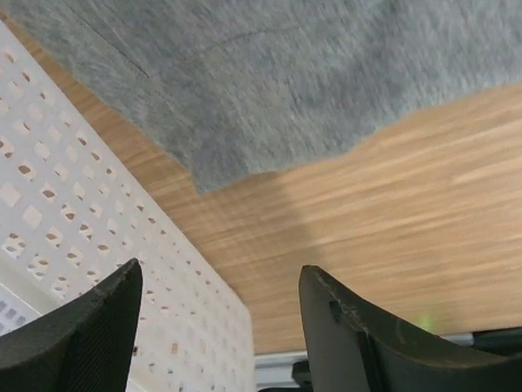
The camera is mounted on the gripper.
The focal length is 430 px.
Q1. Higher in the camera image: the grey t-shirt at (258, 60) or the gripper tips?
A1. The grey t-shirt at (258, 60).

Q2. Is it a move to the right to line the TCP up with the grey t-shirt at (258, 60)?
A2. Yes

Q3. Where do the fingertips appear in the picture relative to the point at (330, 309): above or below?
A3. Above.

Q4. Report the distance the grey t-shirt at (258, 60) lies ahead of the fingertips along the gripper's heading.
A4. Approx. 7.2 centimeters.

